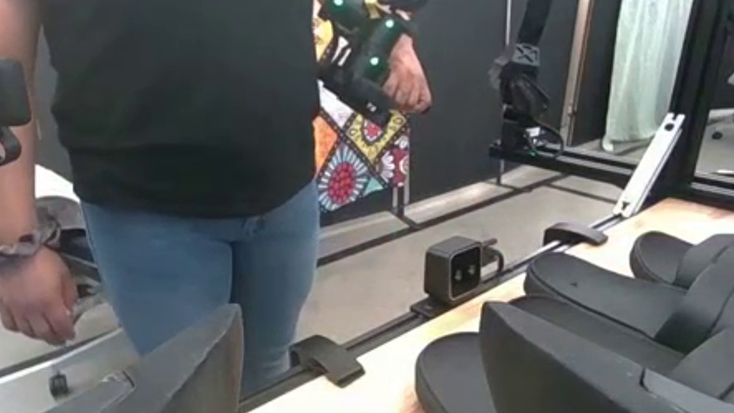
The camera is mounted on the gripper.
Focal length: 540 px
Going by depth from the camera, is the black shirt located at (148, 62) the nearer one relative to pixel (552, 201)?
Yes.
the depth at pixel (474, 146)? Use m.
3.2
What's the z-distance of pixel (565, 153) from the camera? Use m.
0.9
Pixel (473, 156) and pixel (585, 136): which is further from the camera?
pixel (585, 136)
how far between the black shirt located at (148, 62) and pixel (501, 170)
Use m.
3.1
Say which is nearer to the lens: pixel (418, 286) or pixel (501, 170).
pixel (418, 286)
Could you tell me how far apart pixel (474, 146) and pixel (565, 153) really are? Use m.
2.3
